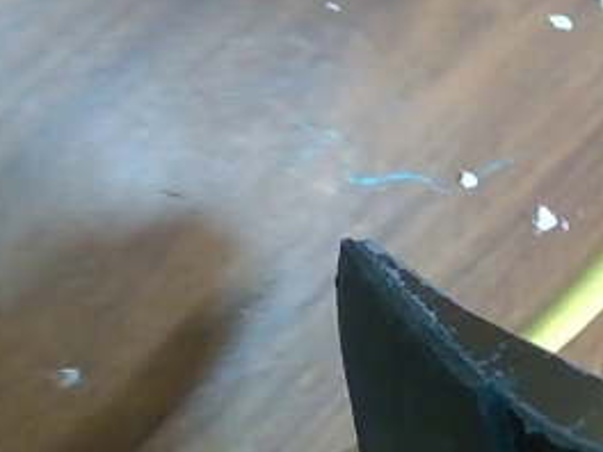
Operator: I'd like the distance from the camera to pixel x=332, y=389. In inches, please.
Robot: Approx. 7.6 in.
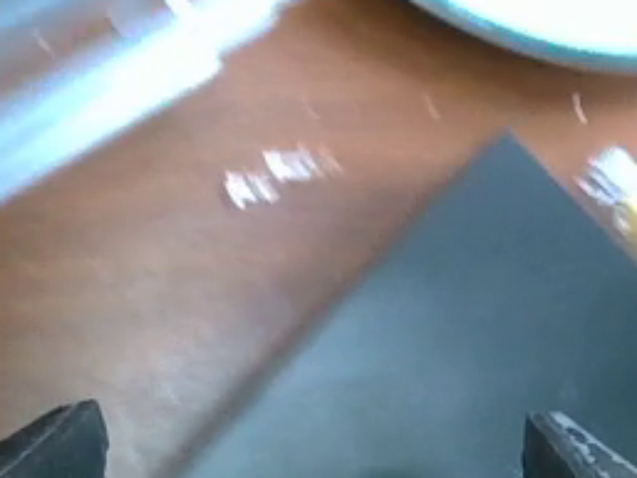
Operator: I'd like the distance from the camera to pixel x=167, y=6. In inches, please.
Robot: Approx. 7.7 in.
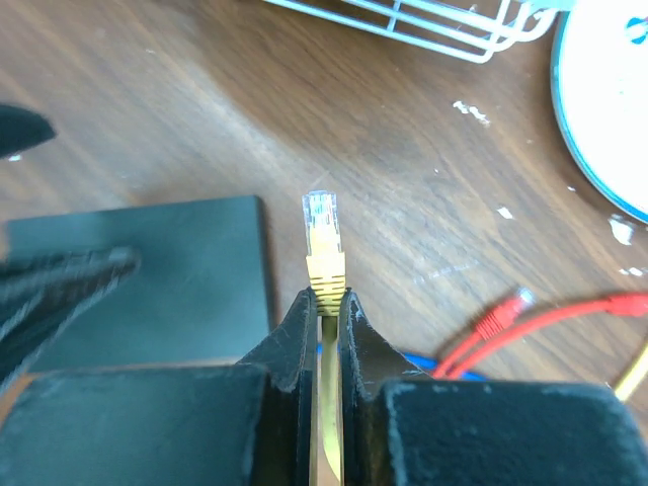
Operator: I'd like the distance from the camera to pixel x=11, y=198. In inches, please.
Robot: Approx. 10.6 in.
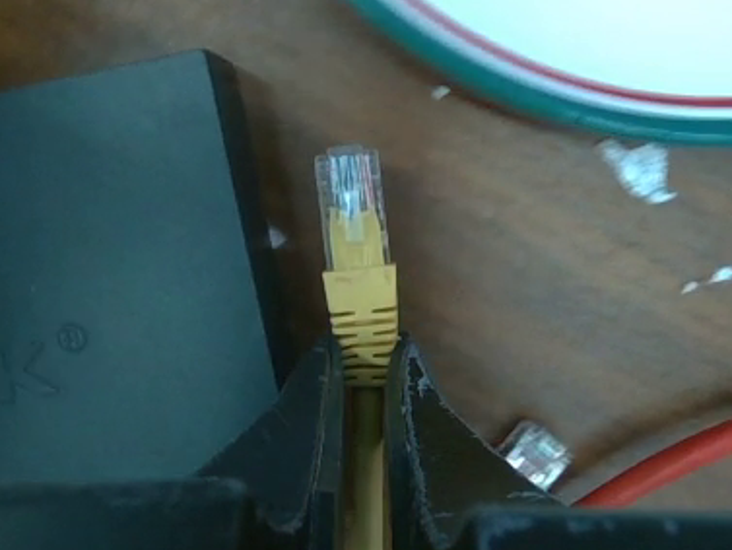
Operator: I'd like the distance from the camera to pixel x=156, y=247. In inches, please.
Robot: Approx. 5.3 in.
